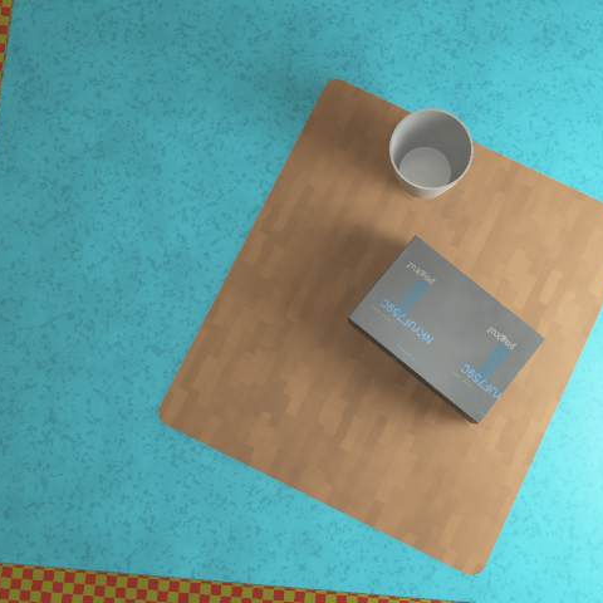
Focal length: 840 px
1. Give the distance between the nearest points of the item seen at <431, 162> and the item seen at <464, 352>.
Roughly 5.1 centimetres
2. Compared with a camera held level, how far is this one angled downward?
Roughly 82°
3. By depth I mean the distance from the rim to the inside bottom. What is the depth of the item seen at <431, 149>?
Roughly 9.3 centimetres
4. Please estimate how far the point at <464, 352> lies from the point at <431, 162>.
Roughly 25.6 centimetres
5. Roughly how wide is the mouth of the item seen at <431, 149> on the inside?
Roughly 9.4 centimetres
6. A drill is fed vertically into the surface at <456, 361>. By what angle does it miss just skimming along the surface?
Roughly 90°
